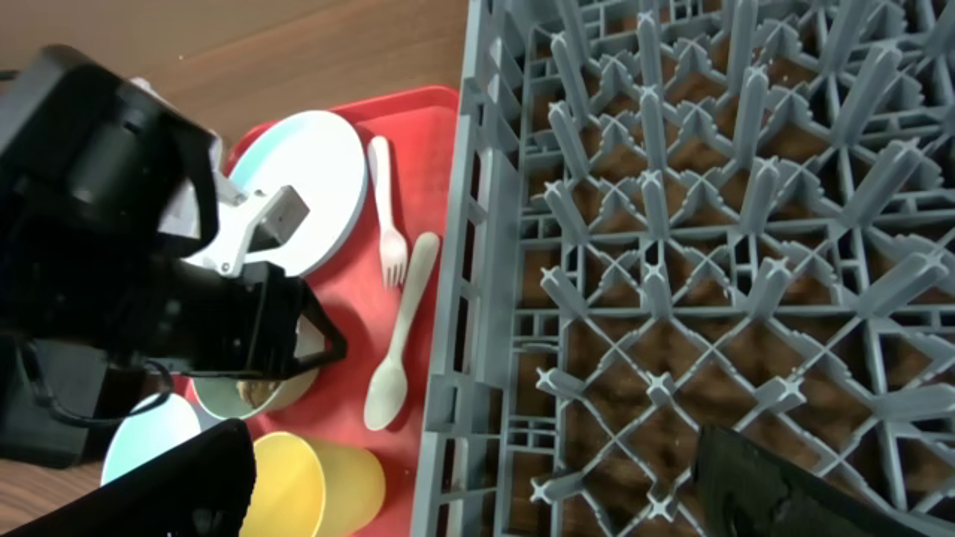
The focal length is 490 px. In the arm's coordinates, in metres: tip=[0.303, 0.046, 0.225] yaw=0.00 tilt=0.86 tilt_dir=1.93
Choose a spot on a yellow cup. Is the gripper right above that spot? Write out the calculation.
Yellow cup: at (336, 512)
Going straight down, the gripper lands at: (613, 448)
Error right in the picture ≈ -0.154 m
Error up in the picture ≈ -0.037 m
Picture right, in the arm's axes = (cos(yaw), sin(yaw)) = (cos(0.00), sin(0.00)) = (1.000, 0.000)
Picture up, in the arm's axes = (-sin(yaw), cos(yaw)) = (0.000, 1.000)
Move = error right × picture right + error up × picture up = -0.154 × (1.000, 0.000) + (-0.037) × (0.000, 1.000) = (-0.154, -0.037) m
Goal = tip + move = (0.303, 0.046) + (-0.154, -0.037) = (0.149, 0.009) m
Length of the move = √((-0.154)² + (-0.037)²) = 0.158 m
Lined up (within 0.02 m)? 0.158 ≥ 0.02, so no
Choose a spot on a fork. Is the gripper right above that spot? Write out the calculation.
Fork: at (393, 245)
Going straight down, the gripper lands at: (613, 448)
Error right in the picture ≈ -0.166 m
Error up in the picture ≈ 0.159 m
Picture right, in the arm's axes = (cos(yaw), sin(yaw)) = (cos(0.00), sin(0.00)) = (1.000, 0.000)
Picture up, in the arm's axes = (-sin(yaw), cos(yaw)) = (0.000, 1.000)
Move = error right × picture right + error up × picture up = -0.166 × (1.000, 0.000) + 0.159 × (0.000, 1.000) = (-0.166, 0.159) m
Goal = tip + move = (0.303, 0.046) + (-0.166, 0.159) = (0.137, 0.205) m
Length of the move = √((-0.166)² + 0.159²) = 0.230 m
Lined up (within 0.02 m)? 0.230 ≥ 0.02, so no
